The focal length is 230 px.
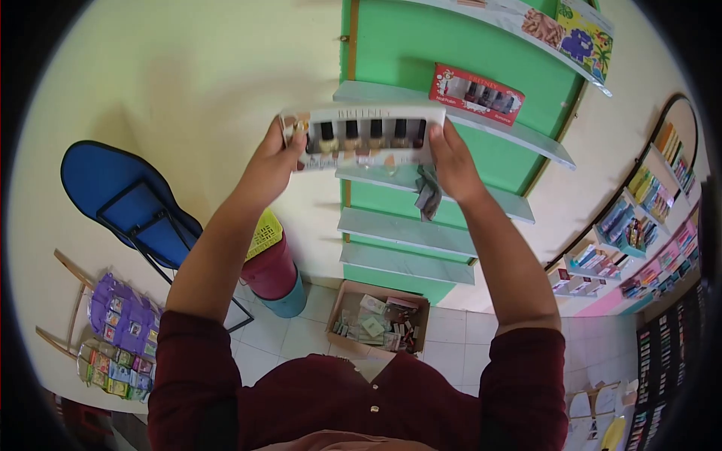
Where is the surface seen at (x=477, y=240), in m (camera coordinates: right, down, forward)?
(0.170, 0.010, 0.314)

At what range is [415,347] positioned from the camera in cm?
129.6

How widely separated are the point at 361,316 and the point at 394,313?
8.82 inches

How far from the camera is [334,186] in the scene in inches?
30.70

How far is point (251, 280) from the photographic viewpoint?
0.92 m

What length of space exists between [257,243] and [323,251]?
1.204 ft

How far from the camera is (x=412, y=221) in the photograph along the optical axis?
841mm

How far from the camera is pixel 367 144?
29.9 centimetres

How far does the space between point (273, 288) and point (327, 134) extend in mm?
898

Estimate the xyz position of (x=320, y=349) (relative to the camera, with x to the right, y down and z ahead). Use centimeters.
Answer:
(-26.0, 71.8, 128.8)

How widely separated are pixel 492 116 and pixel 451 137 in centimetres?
26.6

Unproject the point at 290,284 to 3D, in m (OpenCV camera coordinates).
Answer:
(-0.373, 0.264, 1.134)

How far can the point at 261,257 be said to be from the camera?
0.90 meters

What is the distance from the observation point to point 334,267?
130.8 cm

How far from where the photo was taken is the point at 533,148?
405 millimetres

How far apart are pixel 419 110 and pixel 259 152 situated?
21.4 centimetres

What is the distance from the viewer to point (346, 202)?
841mm

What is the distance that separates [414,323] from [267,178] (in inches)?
54.62
